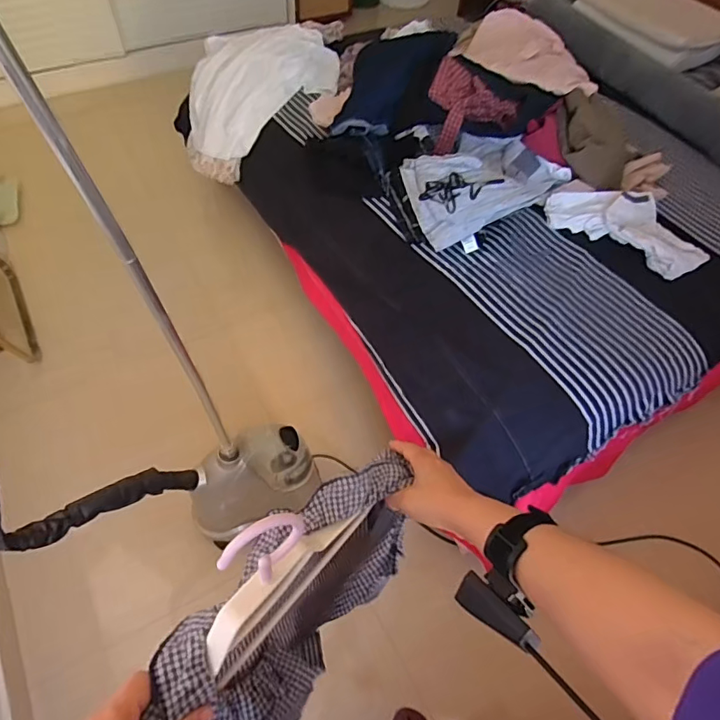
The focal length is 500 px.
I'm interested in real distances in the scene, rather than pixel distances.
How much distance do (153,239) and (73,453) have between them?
0.96 meters

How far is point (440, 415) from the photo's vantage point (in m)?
1.19

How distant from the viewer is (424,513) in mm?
487

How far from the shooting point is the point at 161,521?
2.34 m

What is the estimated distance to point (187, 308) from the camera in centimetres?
214.3

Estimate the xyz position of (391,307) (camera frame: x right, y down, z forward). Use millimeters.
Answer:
(80, -133, 1261)

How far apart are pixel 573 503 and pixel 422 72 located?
144.1cm

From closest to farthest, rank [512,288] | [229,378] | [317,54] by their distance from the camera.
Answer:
[512,288] → [229,378] → [317,54]

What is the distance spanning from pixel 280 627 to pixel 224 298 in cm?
179.1

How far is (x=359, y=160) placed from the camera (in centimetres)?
152.3

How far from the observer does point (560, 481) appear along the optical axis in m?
1.12

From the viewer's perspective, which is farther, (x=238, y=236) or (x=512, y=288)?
(x=238, y=236)

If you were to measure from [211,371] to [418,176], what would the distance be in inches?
31.54

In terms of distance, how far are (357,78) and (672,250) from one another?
3.604 ft

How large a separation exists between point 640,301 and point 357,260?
0.72 metres

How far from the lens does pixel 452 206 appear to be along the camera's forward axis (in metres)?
1.33

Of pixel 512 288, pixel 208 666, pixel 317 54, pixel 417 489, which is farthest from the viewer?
pixel 317 54

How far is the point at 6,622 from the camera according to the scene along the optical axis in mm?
1200

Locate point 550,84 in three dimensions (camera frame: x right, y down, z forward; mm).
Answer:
(566, -820, 1483)

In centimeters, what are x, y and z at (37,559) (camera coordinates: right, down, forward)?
(-92.7, 57.3, 144.1)

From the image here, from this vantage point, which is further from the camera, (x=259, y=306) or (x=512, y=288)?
(x=259, y=306)

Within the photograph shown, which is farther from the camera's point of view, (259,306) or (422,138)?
(259,306)

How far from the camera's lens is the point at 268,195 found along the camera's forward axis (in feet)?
4.99
